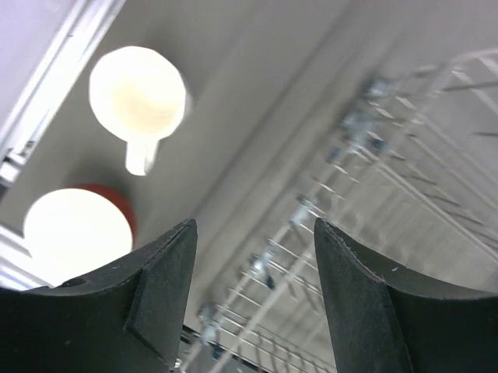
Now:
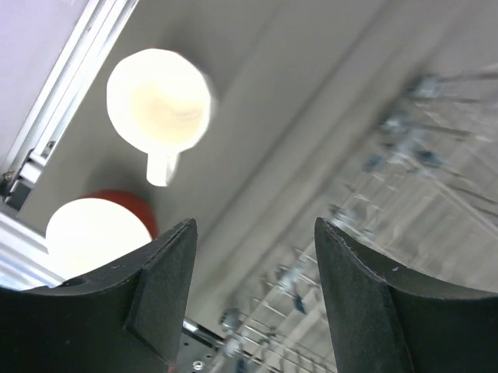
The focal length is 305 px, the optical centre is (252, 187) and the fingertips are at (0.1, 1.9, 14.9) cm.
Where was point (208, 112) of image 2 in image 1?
[184, 103]
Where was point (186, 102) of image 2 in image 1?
[162, 100]
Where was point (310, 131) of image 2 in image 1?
[278, 129]
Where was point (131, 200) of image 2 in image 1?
[110, 191]
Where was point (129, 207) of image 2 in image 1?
[108, 197]
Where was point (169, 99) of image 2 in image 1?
[148, 98]
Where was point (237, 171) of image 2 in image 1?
[212, 165]
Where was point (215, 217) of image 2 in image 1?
[193, 212]
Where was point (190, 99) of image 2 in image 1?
[166, 97]
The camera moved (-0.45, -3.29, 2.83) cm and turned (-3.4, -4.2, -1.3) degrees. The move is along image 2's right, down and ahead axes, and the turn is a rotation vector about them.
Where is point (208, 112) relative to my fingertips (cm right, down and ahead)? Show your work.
Same point in image 1: (184, 103)
Lens distortion: small
Corrected for the turn = (184, 103) rotated by (3.4, 4.2, 1.3) degrees = (208, 83)
Disparity in y = 83 - 112 = -29 px
Pixels from centre = 83 - 187 = -104 px
Depth = (focal length * move down - pixels from centre * move ahead) / disparity = (305 * (-3.29) - (-104) * 2.83) / (-29) = (-1003.45 - (-294.32)) / (-29) = -709.13 / (-29) = 24.5 cm
Right of the camera = (x - centre x) * depth / focal length = (208 - 252) * 24.5 / 305 = -3.5 cm
Down from the camera = (y - centre y) * depth / focal length = (112 - 187) * 24.5 / 305 = -6.0 cm
From the fingertips = (right, down, depth) - fingertips = (-3.5, -6.0, 24.5) - (0.1, 1.9, 14.9) = (-3.6, -7.9, 9.6) cm
Is that point where the fingertips would close? no
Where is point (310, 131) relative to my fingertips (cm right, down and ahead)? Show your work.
Same point in image 1: (278, 129)
Lens distortion: small
Corrected for the turn = (278, 129) rotated by (3.4, 4.2, 1.3) degrees = (303, 110)
Disparity in y = 110 - 131 = -21 px
Pixels from centre = 110 - 187 = -77 px
Depth = (focal length * move down - pixels from centre * move ahead) / disparity = (305 * (-3.29) - (-77) * 2.83) / (-21) = (-1003.45 - (-217.91)) / (-21) = -785.54 / (-21) = 37.4 cm
Right of the camera = (x - centre x) * depth / focal length = (310 - 252) * 37.4 / 305 = 7.1 cm
Down from the camera = (y - centre y) * depth / focal length = (131 - 187) * 37.4 / 305 = -6.9 cm
From the fingertips = (right, down, depth) - fingertips = (7.1, -6.9, 37.4) - (0.1, 1.9, 14.9) = (7.0, -8.8, 22.5) cm
Is that point where the fingertips would close? no
